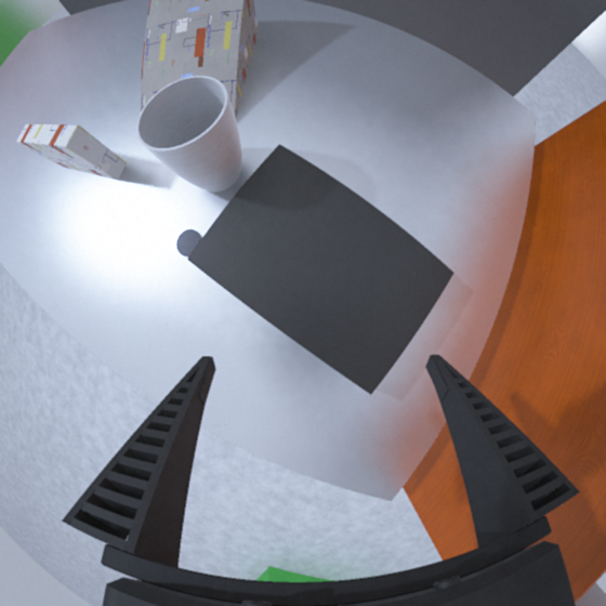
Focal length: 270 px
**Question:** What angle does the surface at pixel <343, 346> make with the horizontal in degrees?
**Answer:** 0

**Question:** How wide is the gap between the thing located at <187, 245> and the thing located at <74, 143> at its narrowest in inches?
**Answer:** 4

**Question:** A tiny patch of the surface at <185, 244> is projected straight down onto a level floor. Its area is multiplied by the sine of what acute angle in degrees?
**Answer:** 90

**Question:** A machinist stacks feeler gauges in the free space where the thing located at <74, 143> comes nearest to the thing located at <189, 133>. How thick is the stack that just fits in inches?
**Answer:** 3

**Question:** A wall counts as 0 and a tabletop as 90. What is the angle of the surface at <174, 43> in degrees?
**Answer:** 58

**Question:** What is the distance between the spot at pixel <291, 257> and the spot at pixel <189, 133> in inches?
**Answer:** 5

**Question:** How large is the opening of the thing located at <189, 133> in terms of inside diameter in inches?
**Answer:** 2

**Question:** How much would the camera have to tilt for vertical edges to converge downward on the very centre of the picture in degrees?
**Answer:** 1

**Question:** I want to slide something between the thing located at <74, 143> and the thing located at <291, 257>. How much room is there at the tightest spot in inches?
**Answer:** 5

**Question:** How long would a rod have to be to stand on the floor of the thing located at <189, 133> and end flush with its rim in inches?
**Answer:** 3

